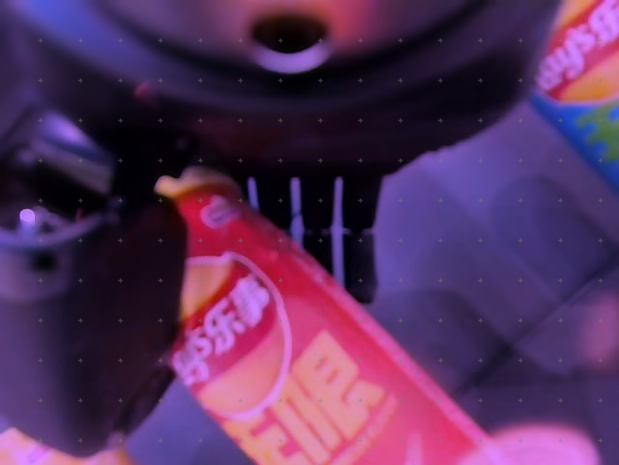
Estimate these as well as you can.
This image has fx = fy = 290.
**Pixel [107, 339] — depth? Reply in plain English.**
6.0 centimetres.

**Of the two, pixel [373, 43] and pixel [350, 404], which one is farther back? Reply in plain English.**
I'd go with pixel [350, 404].

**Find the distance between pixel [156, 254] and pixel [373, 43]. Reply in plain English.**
~5.8 centimetres

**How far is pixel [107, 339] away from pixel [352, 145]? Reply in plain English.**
The distance is about 6.6 centimetres.

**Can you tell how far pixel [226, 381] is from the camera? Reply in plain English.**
The depth is 7.8 centimetres.

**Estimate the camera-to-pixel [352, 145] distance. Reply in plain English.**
Depth: 6.4 centimetres.

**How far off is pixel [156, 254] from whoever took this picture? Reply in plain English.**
I'd say 6.5 centimetres.

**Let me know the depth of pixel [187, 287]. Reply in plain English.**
The camera is 8.0 centimetres from pixel [187, 287].

